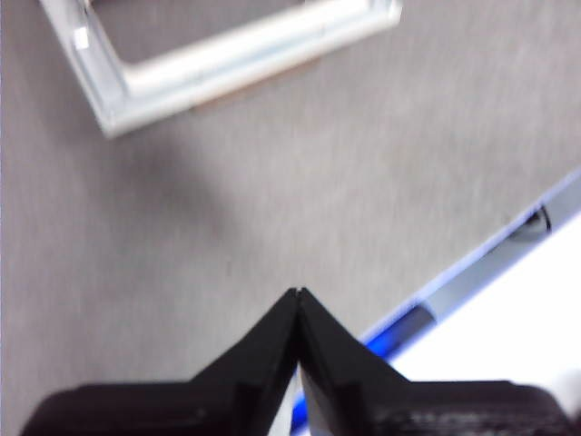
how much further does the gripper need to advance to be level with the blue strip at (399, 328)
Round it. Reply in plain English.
That'd be 19 cm.
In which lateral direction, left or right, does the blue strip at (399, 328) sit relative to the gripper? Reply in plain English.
Right!
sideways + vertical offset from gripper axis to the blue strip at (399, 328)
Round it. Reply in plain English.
You'd move 9 cm to the right and 14 cm down.
